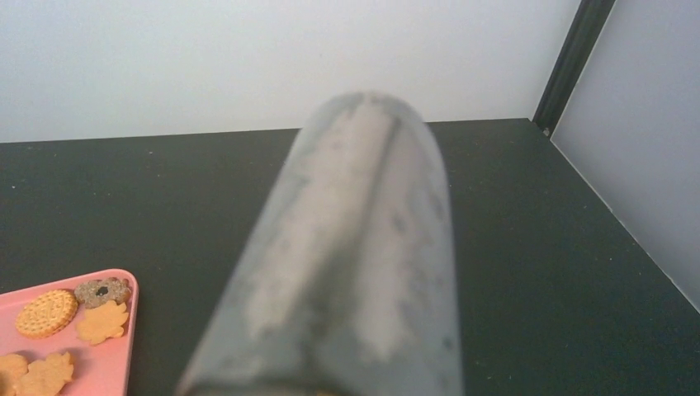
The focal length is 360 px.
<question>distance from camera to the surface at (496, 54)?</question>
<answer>549 millimetres</answer>
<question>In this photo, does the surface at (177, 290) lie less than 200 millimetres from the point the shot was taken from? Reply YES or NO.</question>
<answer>NO</answer>
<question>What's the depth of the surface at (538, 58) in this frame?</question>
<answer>559 millimetres</answer>
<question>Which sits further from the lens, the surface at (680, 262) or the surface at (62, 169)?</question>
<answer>the surface at (62, 169)</answer>
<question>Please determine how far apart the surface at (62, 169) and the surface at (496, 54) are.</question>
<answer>665 millimetres</answer>
